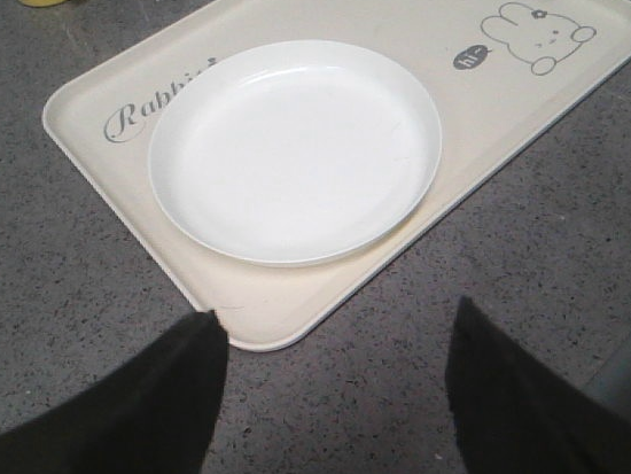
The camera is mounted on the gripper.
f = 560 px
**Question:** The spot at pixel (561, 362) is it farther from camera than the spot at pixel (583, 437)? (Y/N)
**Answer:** Y

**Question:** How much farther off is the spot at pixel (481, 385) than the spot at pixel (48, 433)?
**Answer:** Roughly 2.8 cm

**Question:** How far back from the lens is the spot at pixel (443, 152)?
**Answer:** Roughly 36.0 cm

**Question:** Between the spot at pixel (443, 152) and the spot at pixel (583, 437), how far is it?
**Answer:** Roughly 30.2 cm

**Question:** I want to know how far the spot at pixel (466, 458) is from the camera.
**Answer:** Roughly 10.9 cm

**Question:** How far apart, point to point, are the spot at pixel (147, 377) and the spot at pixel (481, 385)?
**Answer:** Roughly 5.7 cm

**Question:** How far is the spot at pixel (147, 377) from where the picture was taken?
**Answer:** Roughly 8.9 cm

